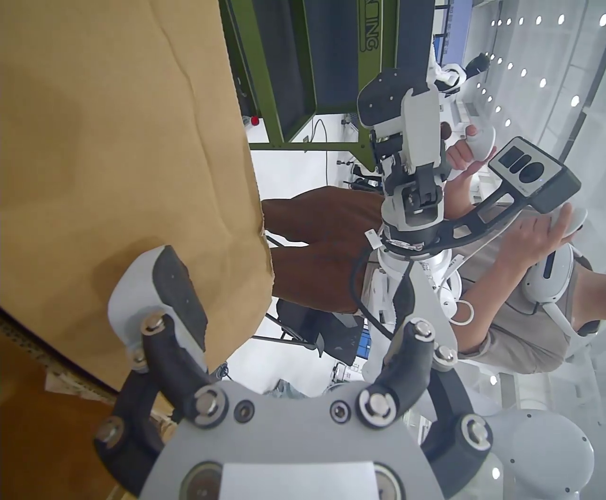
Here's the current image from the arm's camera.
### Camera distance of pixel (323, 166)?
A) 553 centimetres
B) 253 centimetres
B) 253 centimetres

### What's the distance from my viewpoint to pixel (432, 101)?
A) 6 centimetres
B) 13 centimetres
B) 13 centimetres

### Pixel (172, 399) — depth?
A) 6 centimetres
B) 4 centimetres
A) 6 centimetres

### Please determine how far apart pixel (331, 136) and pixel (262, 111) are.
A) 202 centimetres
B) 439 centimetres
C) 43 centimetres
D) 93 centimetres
A) 202 centimetres

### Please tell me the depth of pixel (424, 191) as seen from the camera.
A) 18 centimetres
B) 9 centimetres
A) 18 centimetres

